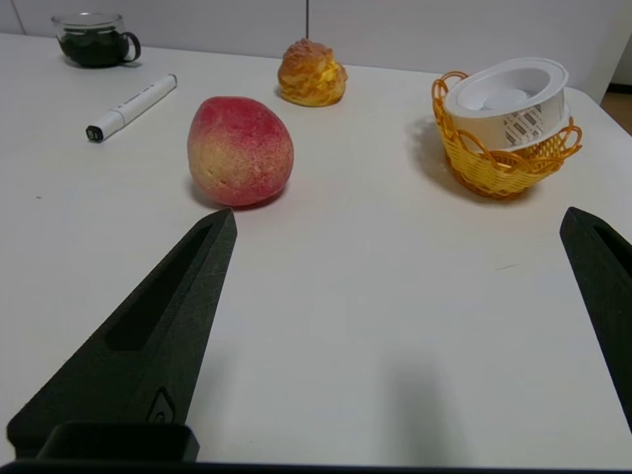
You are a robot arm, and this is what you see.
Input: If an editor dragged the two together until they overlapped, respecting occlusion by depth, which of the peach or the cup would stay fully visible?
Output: the peach
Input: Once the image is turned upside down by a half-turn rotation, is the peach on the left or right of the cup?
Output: left
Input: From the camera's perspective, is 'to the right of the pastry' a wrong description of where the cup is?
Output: yes
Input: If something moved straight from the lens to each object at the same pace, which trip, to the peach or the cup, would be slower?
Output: the cup
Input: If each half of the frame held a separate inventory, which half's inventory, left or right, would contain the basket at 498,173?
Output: right
